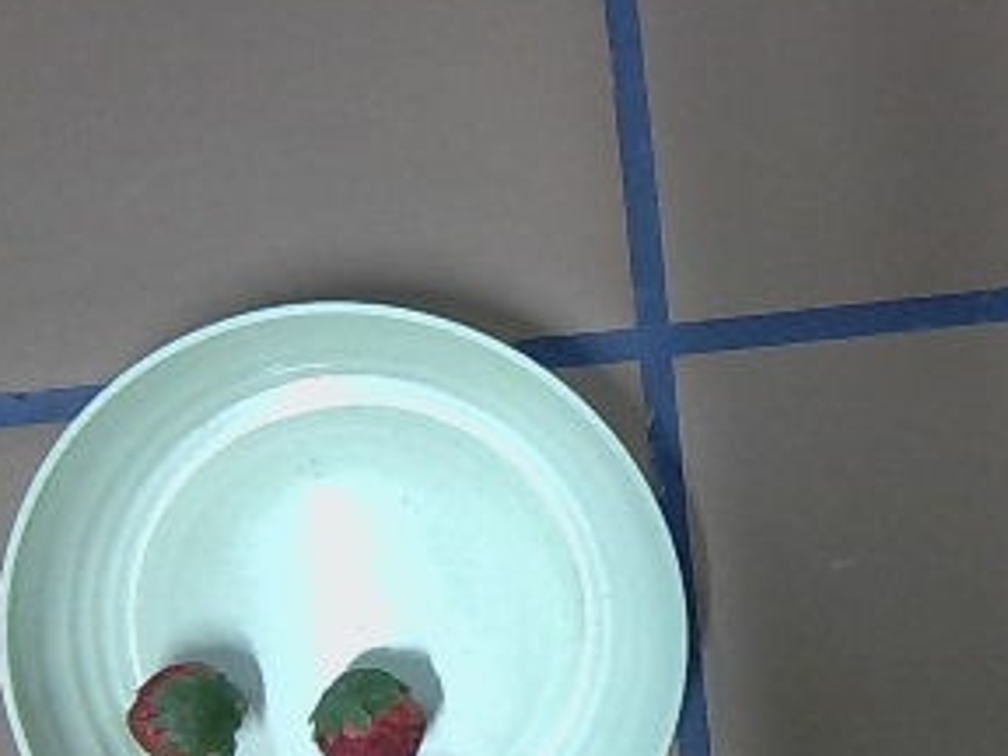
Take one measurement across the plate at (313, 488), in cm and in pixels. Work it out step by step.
Actual span ≈ 19.7 cm
Opposite edges: (0, 577), (681, 683)
Span in the image = √((681 − 0)² + (683 − 577)²) = 689 px
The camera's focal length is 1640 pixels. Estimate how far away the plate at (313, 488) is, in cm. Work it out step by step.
Depth = focal length × actual span ÷ span in the image = 1640 × 19.7 ÷ 689 = 46.9 cm
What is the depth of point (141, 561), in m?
0.484
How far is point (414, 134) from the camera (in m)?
0.477
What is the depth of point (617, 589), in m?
0.487
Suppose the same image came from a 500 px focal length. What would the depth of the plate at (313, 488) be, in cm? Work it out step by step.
Depth = focal length × actual span ÷ span in the image = 500 × 19.7 ÷ 689 = 14.3 cm
